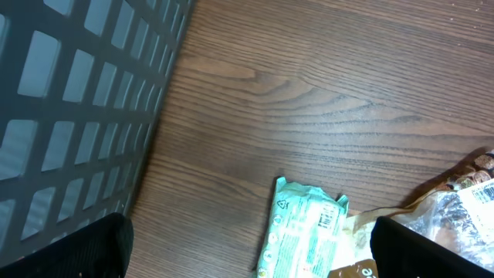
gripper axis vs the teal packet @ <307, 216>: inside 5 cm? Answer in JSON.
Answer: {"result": false}
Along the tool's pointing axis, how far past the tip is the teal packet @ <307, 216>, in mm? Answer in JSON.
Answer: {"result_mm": 126}
